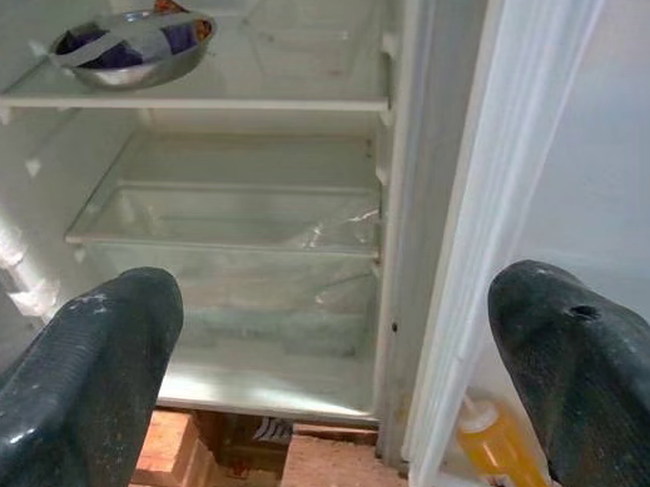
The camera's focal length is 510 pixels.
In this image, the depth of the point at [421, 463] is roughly 48 cm.
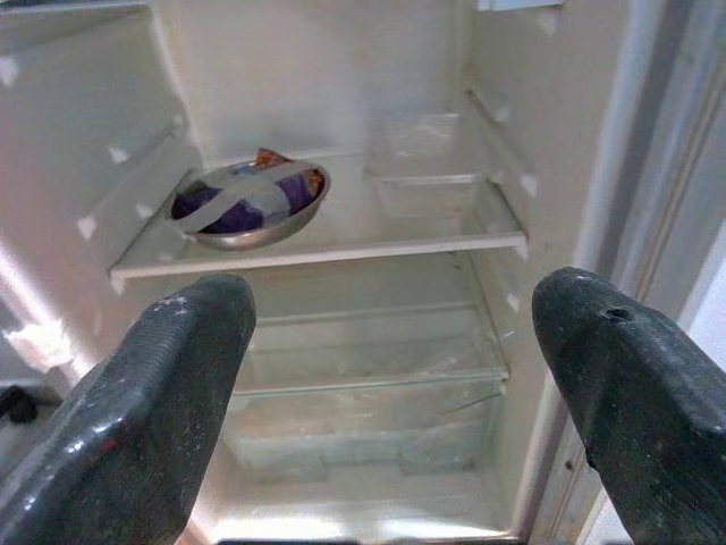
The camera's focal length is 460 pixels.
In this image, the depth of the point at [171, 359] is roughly 7 cm.
